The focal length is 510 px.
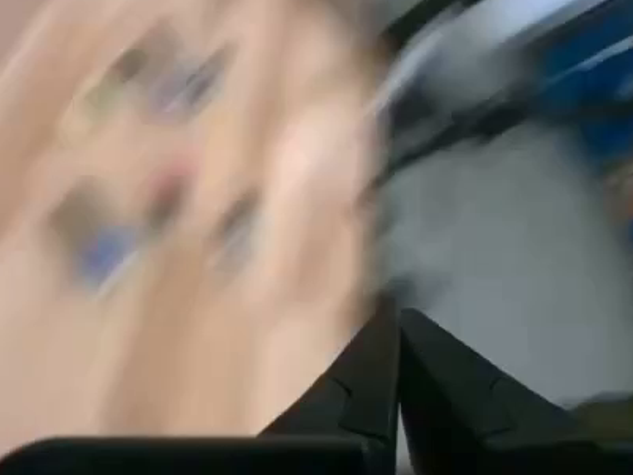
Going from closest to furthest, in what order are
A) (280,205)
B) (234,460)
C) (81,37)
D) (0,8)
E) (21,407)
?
(234,460), (21,407), (0,8), (81,37), (280,205)

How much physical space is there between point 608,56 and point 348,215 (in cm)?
371.7

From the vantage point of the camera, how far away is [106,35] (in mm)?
434

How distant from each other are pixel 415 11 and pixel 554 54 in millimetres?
3436

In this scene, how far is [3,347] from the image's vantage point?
0.299m

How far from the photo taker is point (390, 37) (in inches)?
29.08

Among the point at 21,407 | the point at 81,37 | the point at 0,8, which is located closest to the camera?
the point at 21,407

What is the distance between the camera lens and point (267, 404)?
0.421 m

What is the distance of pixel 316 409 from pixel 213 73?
1.644ft

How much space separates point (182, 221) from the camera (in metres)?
0.424

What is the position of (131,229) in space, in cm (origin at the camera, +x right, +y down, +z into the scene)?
(-13.5, -0.6, 38.7)

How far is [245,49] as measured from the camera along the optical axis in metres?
0.572

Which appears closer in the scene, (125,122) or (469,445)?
(469,445)

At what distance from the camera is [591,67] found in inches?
138.26

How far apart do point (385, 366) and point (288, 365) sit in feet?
1.284

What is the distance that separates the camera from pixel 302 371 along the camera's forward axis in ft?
1.519

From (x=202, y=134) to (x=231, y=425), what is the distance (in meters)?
0.253

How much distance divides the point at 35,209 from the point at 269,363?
212 millimetres

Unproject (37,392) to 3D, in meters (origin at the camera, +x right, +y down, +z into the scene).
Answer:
(-0.159, 0.089, 0.303)

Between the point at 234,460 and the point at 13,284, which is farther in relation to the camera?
the point at 13,284

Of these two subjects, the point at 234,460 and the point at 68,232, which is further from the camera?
the point at 68,232

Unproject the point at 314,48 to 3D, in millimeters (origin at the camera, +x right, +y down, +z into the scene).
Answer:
(-1, -257, 693)

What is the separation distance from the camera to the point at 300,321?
48.7cm
